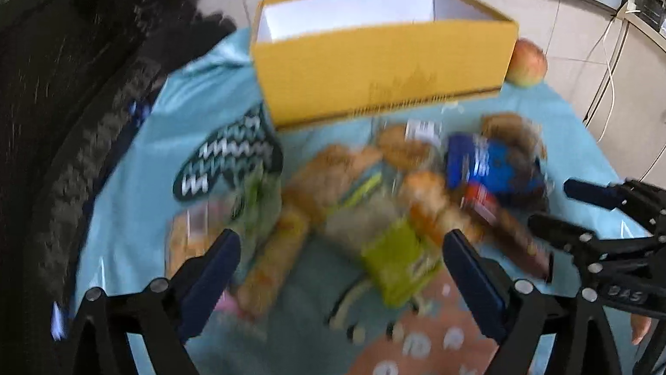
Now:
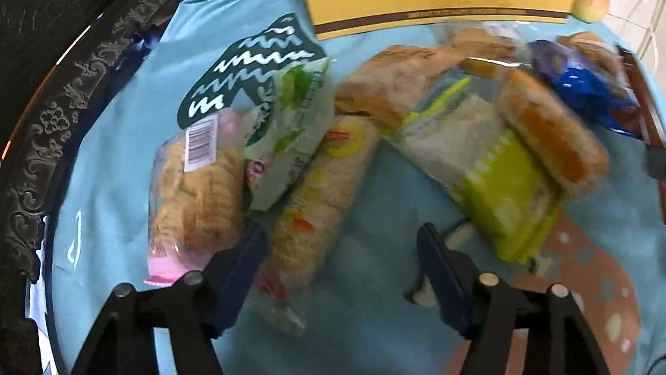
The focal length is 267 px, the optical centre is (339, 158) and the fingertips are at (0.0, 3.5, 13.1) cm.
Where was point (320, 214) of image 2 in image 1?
[274, 271]
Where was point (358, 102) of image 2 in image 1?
[299, 199]
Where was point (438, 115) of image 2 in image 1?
[352, 208]
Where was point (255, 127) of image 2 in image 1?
[232, 213]
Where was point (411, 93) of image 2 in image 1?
[335, 192]
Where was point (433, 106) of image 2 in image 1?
[350, 200]
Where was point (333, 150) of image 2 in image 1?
[281, 232]
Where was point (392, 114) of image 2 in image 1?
[319, 209]
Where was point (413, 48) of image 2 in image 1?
[342, 153]
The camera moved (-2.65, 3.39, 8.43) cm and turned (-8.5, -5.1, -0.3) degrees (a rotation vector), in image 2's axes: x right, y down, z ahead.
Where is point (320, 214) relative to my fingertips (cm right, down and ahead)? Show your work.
Match in image 1: (274, 271)
Lens distortion: too large to triangulate
Estimated depth ≈ 11.9 cm
Right of the camera = (x − centre x) × depth ÷ focal length = (320 − 339) × 11.9 ÷ 267 = -0.8 cm
Down from the camera = (y − centre y) × depth ÷ focal length = (214 − 158) × 11.9 ÷ 267 = 2.5 cm
From the fingertips = (right, down, depth) − fingertips = (-0.8, 2.5, 11.9) − (0.0, 3.5, 13.1) = (-0.8, -1.0, -1.2) cm
Would the fingertips close on that exact spot? maybe
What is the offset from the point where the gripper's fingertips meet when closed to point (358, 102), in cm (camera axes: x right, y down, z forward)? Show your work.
Match in image 1: (299, 199)
Lens distortion: small
Corrected for the turn = (299, 199) rotated by (8.5, 5.1, 0.3) degrees = (323, 159)
Disparity in y = 159 − 102 = 57 px
Pixels from centre = 159 − 158 = 1 px
Depth = (focal length × move down − pixels from centre × move ahead) ÷ disparity = (267 × 3.39 − 1 × 8.43) ÷ 57 = (905.13 − 8.43) ÷ 57 = 896.7 ÷ 57 = 15.7 cm
Right of the camera = (x − centre x) × depth ÷ focal length = (358 − 339) × 15.7 ÷ 267 = 1.1 cm
Down from the camera = (y − centre y) × depth ÷ focal length = (102 − 158) × 15.7 ÷ 267 = -3.3 cm
From the fingertips = (right, down, depth) − fingertips = (1.1, -3.3, 15.7) − (0.0, 3.5, 13.1) = (1.1, -6.8, 2.6) cm
Would the fingertips close on that exact spot? no
